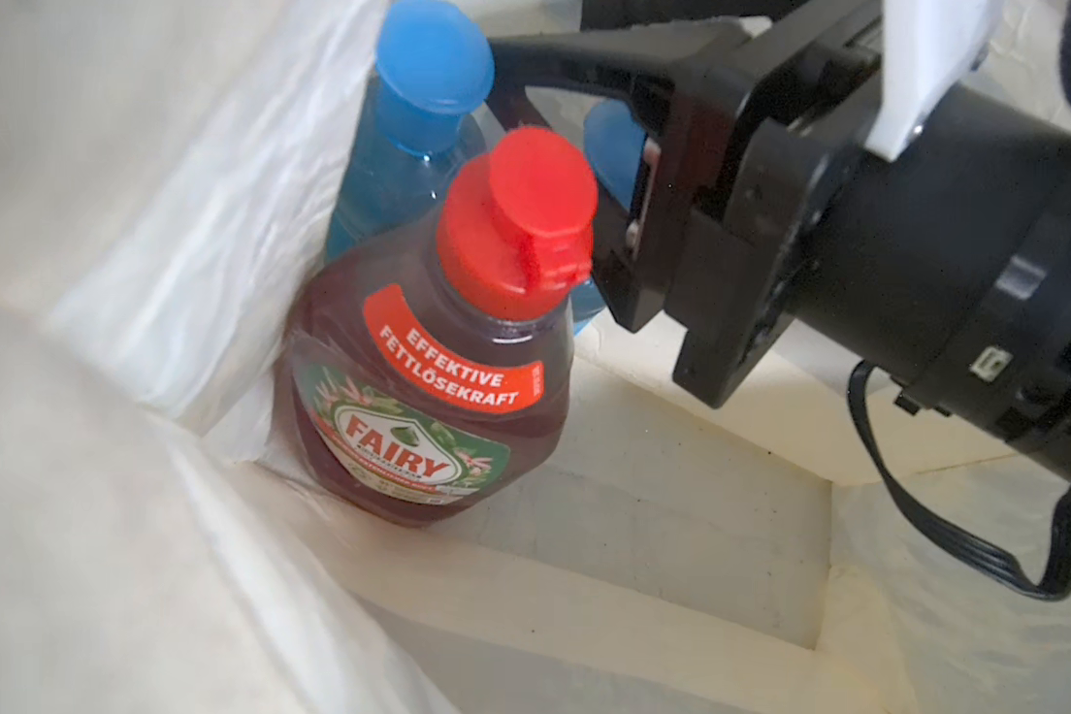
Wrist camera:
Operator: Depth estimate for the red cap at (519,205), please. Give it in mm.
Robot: Roughly 113 mm from the viewpoint.
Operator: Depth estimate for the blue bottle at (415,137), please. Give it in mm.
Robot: Roughly 173 mm from the viewpoint.
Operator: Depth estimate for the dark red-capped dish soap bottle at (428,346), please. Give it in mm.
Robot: Roughly 145 mm from the viewpoint.
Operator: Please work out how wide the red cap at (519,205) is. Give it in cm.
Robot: About 2.9 cm across.
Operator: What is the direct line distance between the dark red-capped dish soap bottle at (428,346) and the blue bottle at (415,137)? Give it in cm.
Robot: Somewhere around 6.2 cm.
